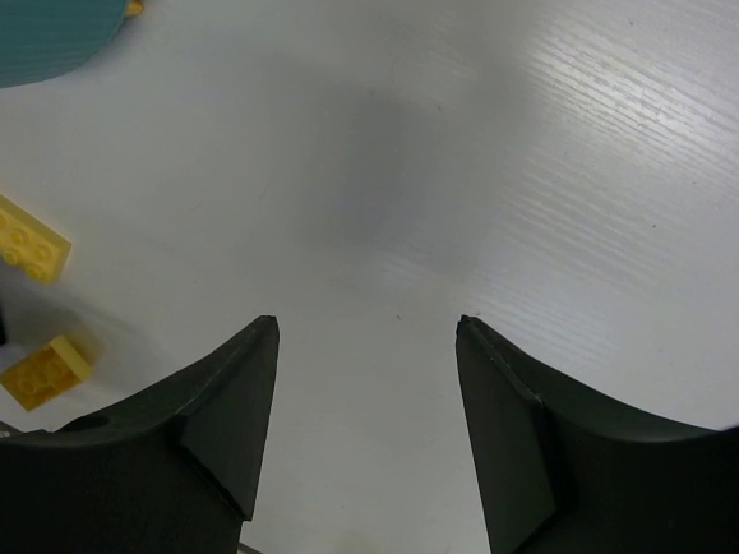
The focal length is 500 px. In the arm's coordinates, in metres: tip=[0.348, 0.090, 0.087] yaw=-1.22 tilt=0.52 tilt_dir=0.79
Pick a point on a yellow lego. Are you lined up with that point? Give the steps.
Yellow lego: at (27, 244)
Spot straight below the gripper: (418, 220)
Error right in the picture ≈ -0.227 m
Error up in the picture ≈ -0.028 m
Picture right, in the arm's axes = (cos(yaw), sin(yaw)) = (cos(-1.22), sin(-1.22)) = (0.344, -0.939)
Picture up, in the arm's axes = (-sin(yaw), cos(yaw)) = (0.939, 0.344)
Move = error right × picture right + error up × picture up = -0.227 × (0.344, -0.939) + (-0.028) × (0.939, 0.344) = (-0.104, 0.204) m
New position = tip + move = (0.348, 0.090) + (-0.104, 0.204) = (0.244, 0.294) m
Distance to move = √((-0.104)² + 0.204²) = 0.229 m
Lined up (within 0.02 m)? 0.229 ≥ 0.02, so no
